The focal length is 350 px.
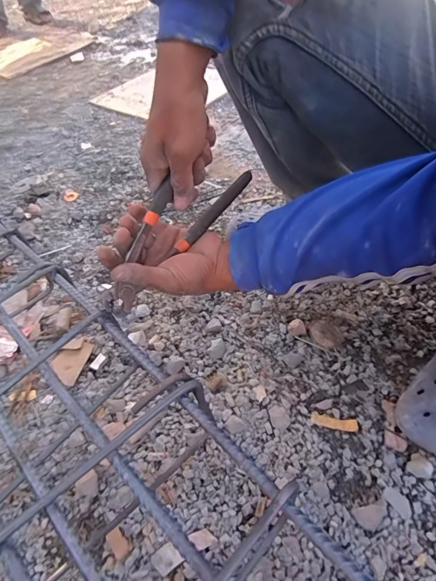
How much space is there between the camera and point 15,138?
1.084 m

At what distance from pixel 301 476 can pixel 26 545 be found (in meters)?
0.337

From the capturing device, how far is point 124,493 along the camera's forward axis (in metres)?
0.428

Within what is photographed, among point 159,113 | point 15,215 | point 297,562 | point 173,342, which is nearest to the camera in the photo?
point 159,113

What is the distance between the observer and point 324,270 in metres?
0.324

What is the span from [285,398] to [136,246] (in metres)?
0.302

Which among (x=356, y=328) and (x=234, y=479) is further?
(x=356, y=328)

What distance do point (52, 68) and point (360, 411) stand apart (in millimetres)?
1772

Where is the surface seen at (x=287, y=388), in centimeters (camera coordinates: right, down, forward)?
(10.0, 14.1, 50.4)

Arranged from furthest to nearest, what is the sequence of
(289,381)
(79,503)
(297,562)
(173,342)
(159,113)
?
(173,342)
(289,381)
(79,503)
(297,562)
(159,113)

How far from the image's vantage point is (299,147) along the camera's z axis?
1.555ft

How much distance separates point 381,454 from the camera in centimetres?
44.1

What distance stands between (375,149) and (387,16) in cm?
11.9

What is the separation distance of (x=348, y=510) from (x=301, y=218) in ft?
1.102

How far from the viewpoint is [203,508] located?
412 millimetres

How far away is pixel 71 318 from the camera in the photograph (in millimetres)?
604

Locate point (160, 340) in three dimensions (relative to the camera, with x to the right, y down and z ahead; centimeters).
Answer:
(-9.4, 8.2, 56.6)

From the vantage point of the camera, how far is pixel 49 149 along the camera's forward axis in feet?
3.345

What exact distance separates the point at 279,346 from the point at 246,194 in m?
0.397

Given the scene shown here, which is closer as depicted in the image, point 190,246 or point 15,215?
point 190,246

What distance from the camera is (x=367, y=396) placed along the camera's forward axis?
1.591ft

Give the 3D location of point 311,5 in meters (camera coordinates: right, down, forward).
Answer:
(0.085, -0.259, 0.322)

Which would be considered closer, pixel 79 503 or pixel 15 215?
pixel 79 503
